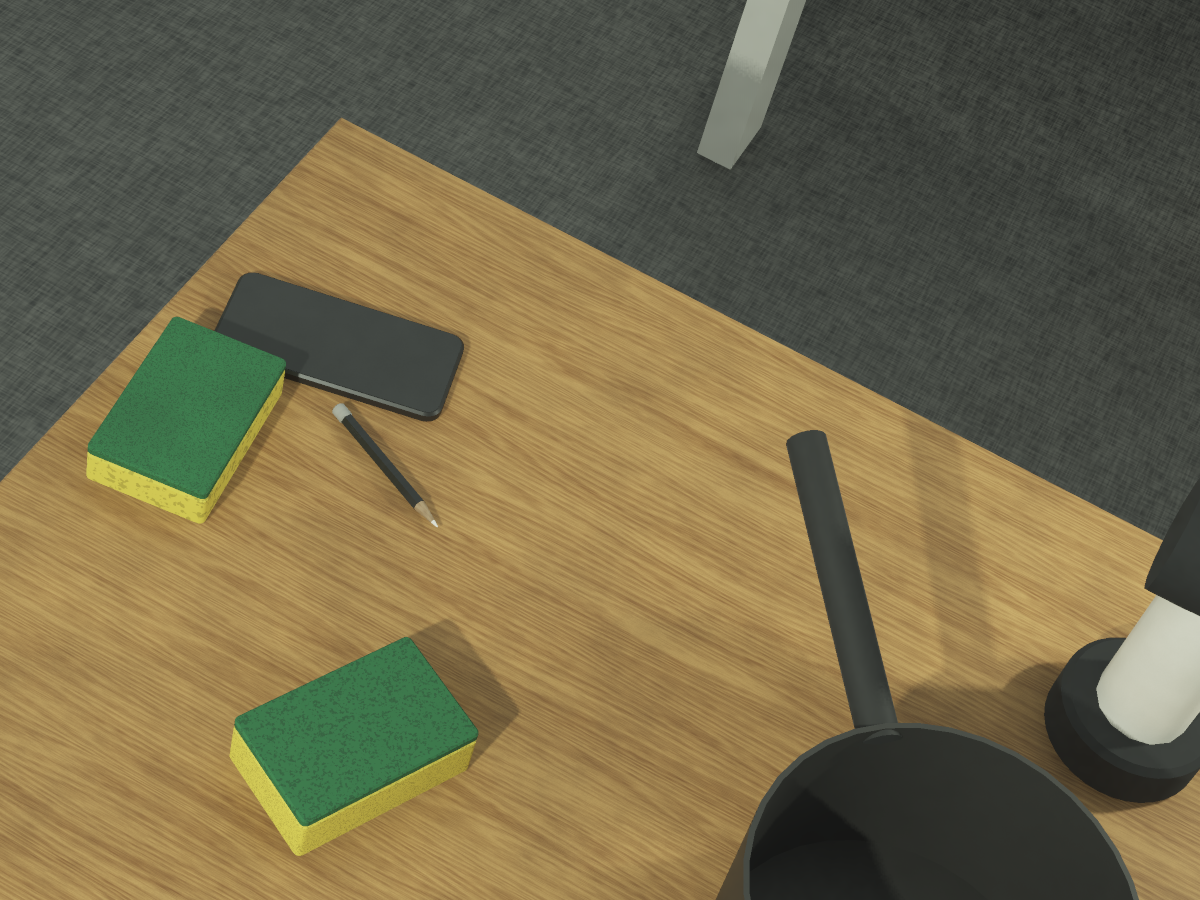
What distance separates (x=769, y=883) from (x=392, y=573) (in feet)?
0.889

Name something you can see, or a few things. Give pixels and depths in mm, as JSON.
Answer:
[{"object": "sponge", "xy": [352, 744], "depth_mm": 1149}]

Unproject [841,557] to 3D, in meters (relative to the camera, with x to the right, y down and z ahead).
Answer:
(0.125, 0.056, 1.168)

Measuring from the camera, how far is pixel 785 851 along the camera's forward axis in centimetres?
120.1

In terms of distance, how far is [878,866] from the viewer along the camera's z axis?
47.52 inches

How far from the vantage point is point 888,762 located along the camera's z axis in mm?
1154

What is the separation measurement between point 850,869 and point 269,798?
310 millimetres

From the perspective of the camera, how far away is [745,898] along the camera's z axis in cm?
105.1

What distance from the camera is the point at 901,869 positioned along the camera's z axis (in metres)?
1.209

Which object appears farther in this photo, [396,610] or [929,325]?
[929,325]

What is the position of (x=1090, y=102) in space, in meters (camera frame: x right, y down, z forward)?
(0.645, -0.457, 2.969)

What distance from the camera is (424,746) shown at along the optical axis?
3.795 feet

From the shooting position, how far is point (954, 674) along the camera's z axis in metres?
1.302

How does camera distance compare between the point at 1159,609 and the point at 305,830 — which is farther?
the point at 1159,609

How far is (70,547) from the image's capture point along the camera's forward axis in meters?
1.232

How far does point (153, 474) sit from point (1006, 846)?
500 millimetres

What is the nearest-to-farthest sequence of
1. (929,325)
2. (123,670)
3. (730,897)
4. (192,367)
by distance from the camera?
(730,897) → (123,670) → (192,367) → (929,325)

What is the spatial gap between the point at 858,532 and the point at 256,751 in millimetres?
406
